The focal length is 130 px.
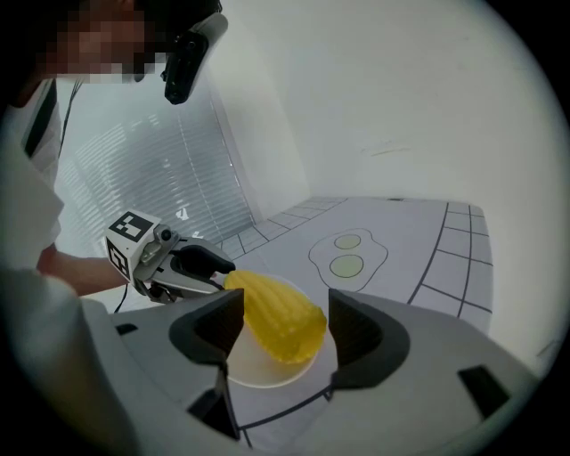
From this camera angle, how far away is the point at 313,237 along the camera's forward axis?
0.933 ft

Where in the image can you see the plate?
(259, 369)

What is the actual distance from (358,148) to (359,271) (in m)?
0.36

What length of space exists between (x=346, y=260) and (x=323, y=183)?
16.54 inches

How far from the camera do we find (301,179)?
60.1 centimetres

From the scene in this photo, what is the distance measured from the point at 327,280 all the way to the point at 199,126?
66.1cm

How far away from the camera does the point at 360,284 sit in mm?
140

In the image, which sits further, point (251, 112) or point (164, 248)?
point (251, 112)

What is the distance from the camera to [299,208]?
1.720 feet

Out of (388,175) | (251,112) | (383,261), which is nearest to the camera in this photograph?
(383,261)

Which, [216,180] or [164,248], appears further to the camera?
[216,180]

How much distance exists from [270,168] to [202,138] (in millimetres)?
303

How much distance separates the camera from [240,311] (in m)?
0.08

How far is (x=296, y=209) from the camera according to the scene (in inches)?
20.73

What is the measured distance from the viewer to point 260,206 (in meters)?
0.54

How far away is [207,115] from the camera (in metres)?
0.41

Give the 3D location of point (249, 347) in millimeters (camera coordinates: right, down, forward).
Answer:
(-37, 124, 107)

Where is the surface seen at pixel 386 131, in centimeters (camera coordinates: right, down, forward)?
(24.9, -23.3, 24.3)
